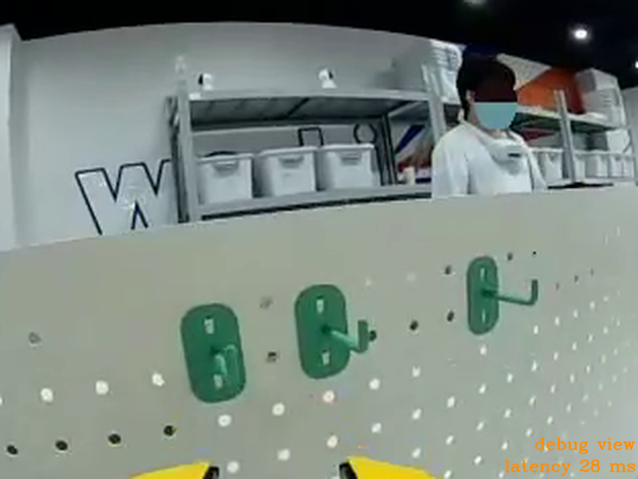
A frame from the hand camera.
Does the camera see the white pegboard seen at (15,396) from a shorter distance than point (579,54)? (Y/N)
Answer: Y
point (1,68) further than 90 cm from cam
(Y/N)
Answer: Y
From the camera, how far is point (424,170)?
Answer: 294.8 cm.
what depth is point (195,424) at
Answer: The camera is 17.6 cm from point (195,424).
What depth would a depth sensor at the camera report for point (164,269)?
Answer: Estimated at 17.1 cm.
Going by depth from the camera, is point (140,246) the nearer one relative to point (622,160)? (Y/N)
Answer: Y
